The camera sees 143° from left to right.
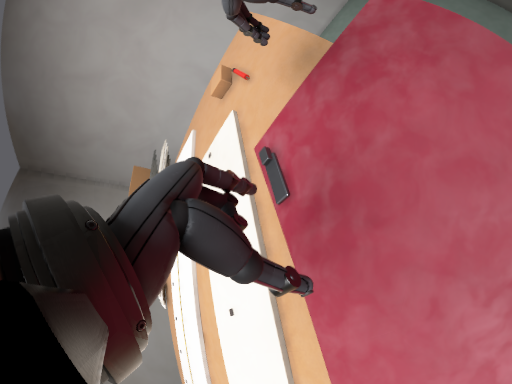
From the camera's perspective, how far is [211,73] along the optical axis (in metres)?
1.38

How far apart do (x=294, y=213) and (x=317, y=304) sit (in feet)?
0.43

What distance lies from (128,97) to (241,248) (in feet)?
5.83

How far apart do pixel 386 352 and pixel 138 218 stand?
9.72 inches

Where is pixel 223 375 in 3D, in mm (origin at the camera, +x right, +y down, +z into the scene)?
(-89, 505, 402)

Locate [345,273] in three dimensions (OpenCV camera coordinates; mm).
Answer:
(102, 93, 206)

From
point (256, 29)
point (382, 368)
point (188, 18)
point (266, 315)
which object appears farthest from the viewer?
point (188, 18)

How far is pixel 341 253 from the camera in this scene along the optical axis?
0.22 m

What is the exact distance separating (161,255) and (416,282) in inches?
8.09

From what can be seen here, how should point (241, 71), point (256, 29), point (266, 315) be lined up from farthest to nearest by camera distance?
point (241, 71) > point (266, 315) > point (256, 29)

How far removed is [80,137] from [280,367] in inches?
86.38

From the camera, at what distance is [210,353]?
48.0 centimetres

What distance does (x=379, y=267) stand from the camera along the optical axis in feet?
0.57

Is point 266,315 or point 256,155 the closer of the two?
point 266,315

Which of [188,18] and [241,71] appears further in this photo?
[188,18]

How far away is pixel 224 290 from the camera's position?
42.2 centimetres

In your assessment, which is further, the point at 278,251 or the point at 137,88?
the point at 137,88

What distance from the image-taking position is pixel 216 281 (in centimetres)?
46.1

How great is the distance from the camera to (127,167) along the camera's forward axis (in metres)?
1.87

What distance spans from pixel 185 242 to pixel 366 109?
24.0cm

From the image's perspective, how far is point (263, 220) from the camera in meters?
0.36

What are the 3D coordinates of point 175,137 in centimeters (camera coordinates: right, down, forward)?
(-75.2, -50.9, 177.6)

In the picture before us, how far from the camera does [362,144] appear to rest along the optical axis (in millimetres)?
212
